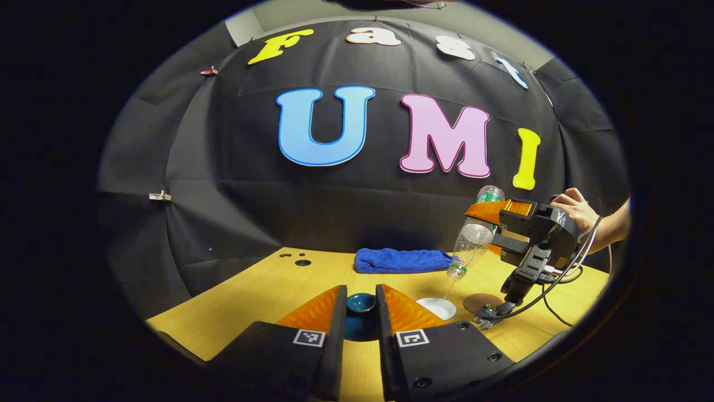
farther from camera (the surface at <337, 313> vs the surface at <292, 153>) - The surface at <292, 153>
3D dist the surface at <348, 231> to the surface at <484, 150> - 61.0 cm
distant one of the surface at <361, 260>, the surface at <348, 231> - The surface at <348, 231>
lens-to-surface at <277, 228> distance - 63.4 cm
